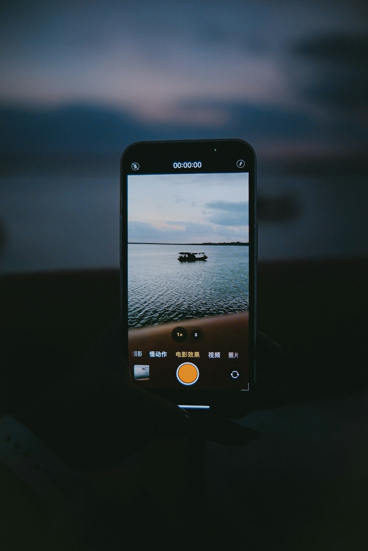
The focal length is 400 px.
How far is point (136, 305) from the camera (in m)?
0.21
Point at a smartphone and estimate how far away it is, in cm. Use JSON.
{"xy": [191, 271], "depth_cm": 22.0}
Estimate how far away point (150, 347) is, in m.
0.21
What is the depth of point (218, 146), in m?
0.21
